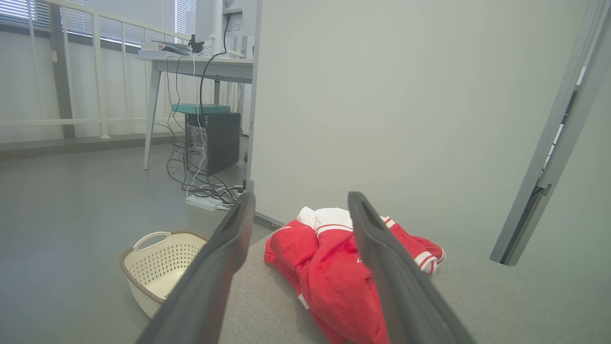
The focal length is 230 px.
Q: Quick one: depth of the spot at column 440, row 208 in centimetres? No need to be exact. Format: JSON
A: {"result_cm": 75}
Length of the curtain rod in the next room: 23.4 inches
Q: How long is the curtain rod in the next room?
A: The curtain rod in the next room is 23.4 inches long.
Q: i need the depth for the garment at column 329, row 267
Measure in centimetres. No need to be exact. Format: JSON
A: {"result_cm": 25}
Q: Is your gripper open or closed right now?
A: It's open.
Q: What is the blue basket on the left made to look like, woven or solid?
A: The basket on the left is cream-colored rather than blue, and its sides are perforated with small holes.
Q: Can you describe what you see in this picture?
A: Your gripper's two dark fingers point toward a crumpled red and white garment on a gray surface, with a cream basket to the left, a plain pale panel behind, and a desk with tangled cables in the background.
